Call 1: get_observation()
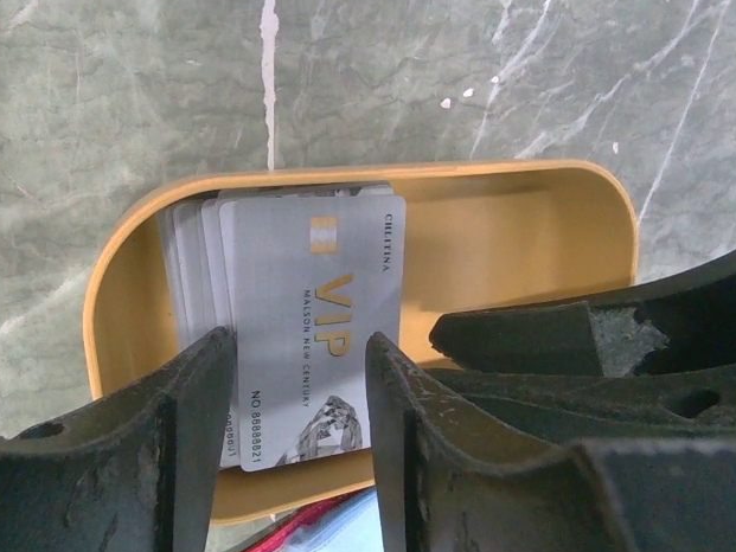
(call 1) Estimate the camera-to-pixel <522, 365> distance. Estimated at 7.0 inches.
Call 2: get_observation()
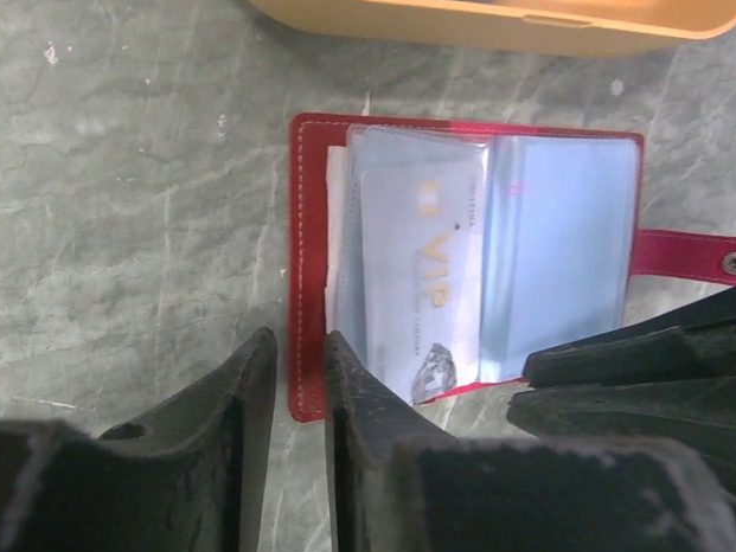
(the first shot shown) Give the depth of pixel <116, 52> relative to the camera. Its depth is about 5.7 inches.
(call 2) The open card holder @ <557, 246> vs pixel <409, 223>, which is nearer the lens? Pixel <409, 223> is closer to the camera.
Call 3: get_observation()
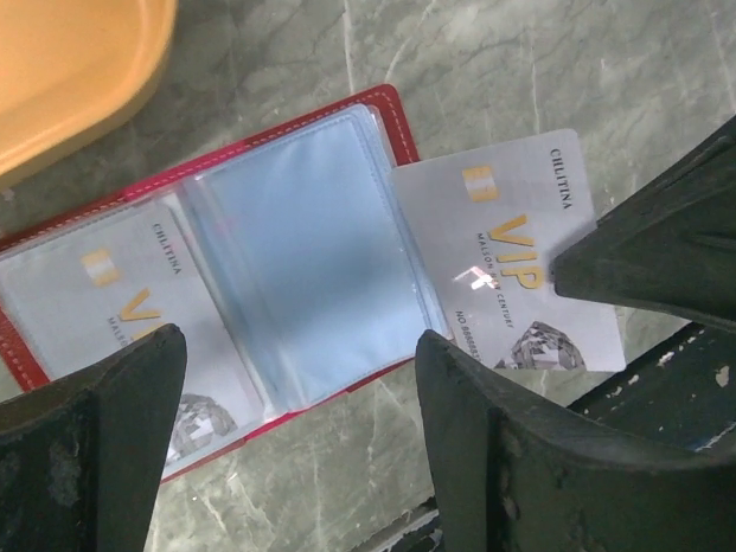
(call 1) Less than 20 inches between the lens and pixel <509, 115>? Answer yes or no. Yes
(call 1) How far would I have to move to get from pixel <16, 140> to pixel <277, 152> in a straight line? About 3.1 inches.
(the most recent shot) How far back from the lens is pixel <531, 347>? I'd estimate 7.0 inches.
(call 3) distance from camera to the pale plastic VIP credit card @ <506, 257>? Looks like 6.4 inches.
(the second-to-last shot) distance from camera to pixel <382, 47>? That's 6.7 inches.
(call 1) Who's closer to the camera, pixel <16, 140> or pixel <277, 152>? Pixel <16, 140> is closest.
